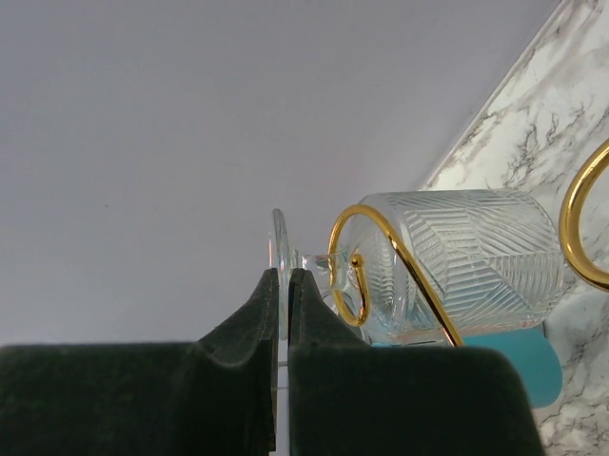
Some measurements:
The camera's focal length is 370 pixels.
(1) quick q: the spot at pixel [37, 44] farther from cam than the spot at pixel [338, 82]? Answer yes or no.
Solution: No.
(2) Is the spot at pixel [311, 47] in front of the spot at pixel [87, 265], as seen from the camera? Answer yes or no.
Solution: Yes.
(3) distance camera the spot at pixel [425, 66]
Answer in centimeters. A rough figure will do. Digits only.
Solution: 46
(4) What depth does the camera see the spot at pixel [559, 429] at (centimeters)? A rough figure will do. Digits only.
Solution: 42
(5) Could you estimate how far the spot at pixel [554, 179] is from the camera (centimeters)? A rough figure will do. Digits only.
Solution: 42
